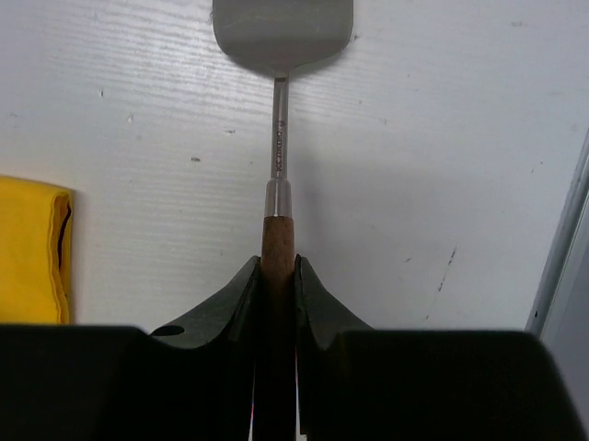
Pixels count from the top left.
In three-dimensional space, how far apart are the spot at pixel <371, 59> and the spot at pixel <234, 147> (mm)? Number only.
76
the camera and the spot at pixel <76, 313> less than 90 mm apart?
No
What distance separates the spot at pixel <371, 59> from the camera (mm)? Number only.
167
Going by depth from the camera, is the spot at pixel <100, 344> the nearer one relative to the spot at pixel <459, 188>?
Yes
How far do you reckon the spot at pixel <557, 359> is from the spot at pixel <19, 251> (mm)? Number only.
310
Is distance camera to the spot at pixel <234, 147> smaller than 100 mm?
No
